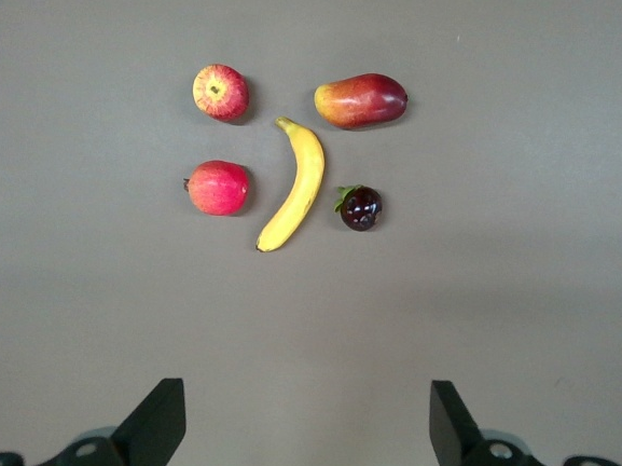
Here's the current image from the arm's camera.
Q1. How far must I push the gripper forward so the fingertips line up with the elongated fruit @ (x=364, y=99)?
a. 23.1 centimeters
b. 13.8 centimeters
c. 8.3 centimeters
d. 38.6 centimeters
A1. d.

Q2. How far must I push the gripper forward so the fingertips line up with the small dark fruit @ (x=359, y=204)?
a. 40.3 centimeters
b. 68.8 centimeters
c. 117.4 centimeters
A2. a.

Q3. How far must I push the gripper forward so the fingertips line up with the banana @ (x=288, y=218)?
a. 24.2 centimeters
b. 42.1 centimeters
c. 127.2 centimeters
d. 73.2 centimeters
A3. b.

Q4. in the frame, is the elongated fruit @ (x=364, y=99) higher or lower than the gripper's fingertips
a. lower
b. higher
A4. b.

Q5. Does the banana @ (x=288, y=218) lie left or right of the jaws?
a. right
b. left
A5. b.

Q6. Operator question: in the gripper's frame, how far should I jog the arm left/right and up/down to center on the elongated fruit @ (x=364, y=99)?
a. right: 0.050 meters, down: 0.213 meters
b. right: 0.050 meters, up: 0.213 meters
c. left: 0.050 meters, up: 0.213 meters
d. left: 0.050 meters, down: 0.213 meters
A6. b.

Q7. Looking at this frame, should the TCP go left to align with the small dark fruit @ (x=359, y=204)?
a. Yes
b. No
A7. b.

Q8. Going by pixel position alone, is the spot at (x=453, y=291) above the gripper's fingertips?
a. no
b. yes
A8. b.

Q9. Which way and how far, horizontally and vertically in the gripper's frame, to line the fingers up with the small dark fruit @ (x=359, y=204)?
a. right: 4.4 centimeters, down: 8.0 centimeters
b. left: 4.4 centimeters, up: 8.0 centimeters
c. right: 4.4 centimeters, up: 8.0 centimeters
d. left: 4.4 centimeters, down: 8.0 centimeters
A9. c.

